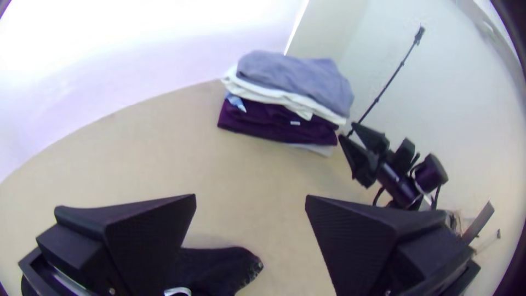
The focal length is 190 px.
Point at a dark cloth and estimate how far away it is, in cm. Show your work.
Location: (269, 121)
Edges: (275, 140), (282, 105)
Apparent size = sqrt((282 - 275)**2 + (140 - 105)**2) = 36 px
Actual size ~ 9.1 cm
Distance = focal length * actual size / apparent size = 190 * 9.1 / 36 = 48.0 cm
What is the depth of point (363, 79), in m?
1.450
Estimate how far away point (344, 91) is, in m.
0.431
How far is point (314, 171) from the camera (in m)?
0.462
